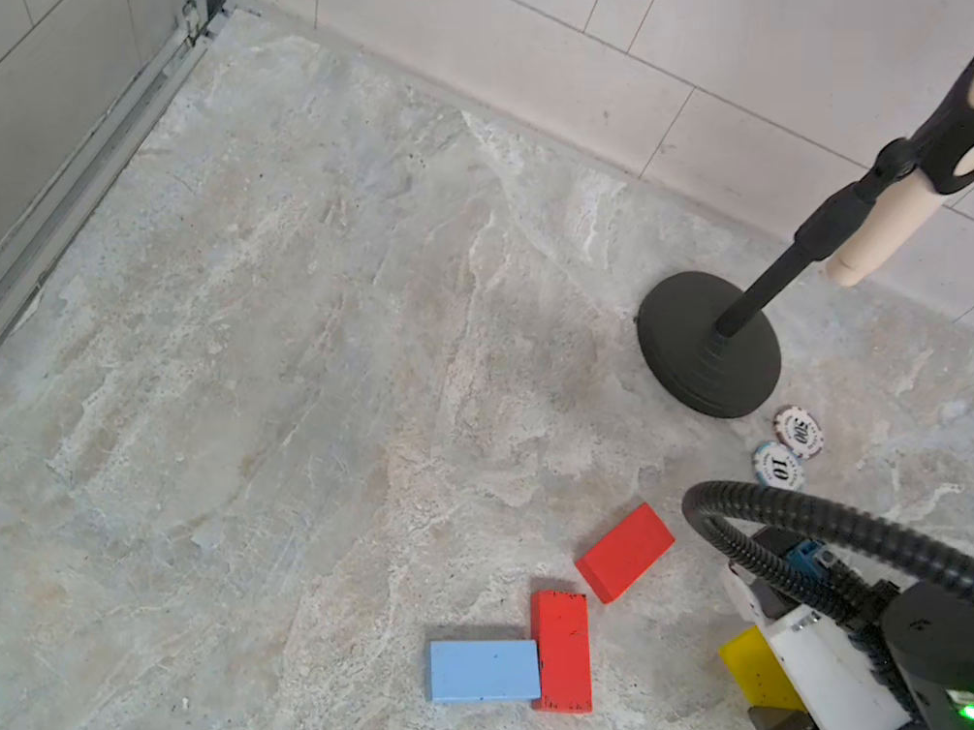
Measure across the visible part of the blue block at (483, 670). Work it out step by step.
True size ≈ 5.7 cm
Opposite edges: (431, 672), (539, 669)
Size in pixels = √((539 − 431)² + (672 − 669)²) = 108 px
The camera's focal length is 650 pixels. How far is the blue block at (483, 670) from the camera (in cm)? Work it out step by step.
Depth = focal length × true size / size in pixels = 650 × 5.7 / 108 = 34.3 cm
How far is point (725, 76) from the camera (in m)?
0.48
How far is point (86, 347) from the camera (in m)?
0.37
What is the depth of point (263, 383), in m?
0.38
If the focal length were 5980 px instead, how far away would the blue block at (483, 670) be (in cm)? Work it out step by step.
Depth = focal length × true size / size in pixels = 5980 × 5.7 / 108 = 315.6 cm
